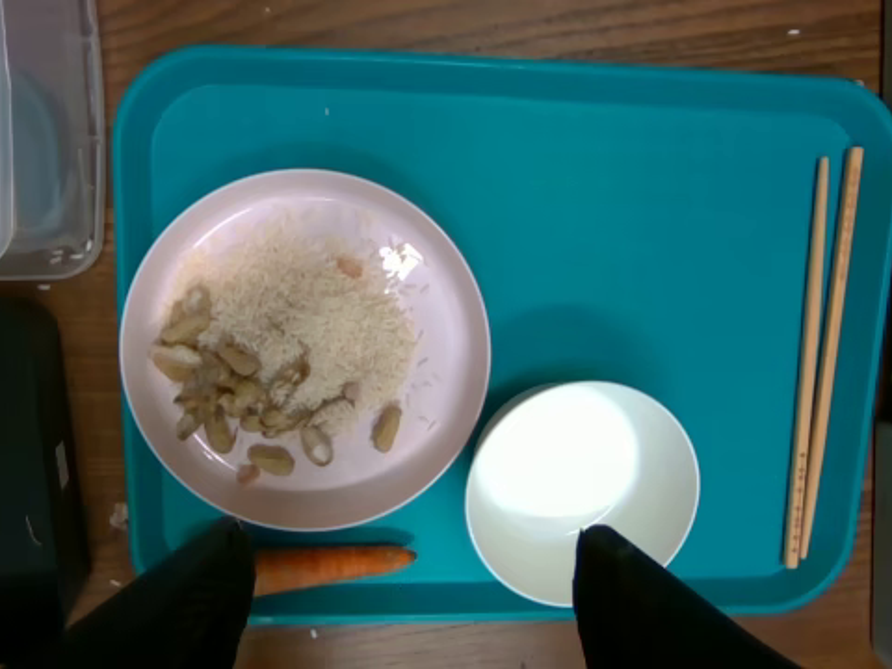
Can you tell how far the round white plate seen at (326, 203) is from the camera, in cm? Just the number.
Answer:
30.8
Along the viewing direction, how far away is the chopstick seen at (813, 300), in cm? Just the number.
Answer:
33.9
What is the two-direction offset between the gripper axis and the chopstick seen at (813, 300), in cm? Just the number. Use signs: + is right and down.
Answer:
22.5, 5.9
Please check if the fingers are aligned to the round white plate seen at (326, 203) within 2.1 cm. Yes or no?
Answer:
no
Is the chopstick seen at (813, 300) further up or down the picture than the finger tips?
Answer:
up
